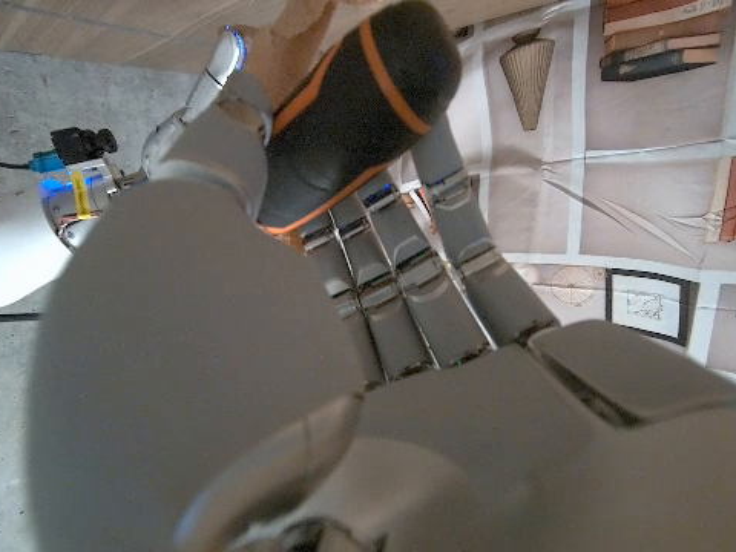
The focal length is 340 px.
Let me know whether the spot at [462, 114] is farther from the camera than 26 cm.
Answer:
Yep.
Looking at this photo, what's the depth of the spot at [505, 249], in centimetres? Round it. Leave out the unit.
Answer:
64
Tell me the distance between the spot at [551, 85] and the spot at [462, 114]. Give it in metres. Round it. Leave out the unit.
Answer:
0.15
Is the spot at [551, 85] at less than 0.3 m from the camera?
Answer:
Nope.
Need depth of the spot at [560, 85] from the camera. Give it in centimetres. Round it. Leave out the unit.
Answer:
53
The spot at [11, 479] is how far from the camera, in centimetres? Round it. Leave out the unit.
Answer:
62
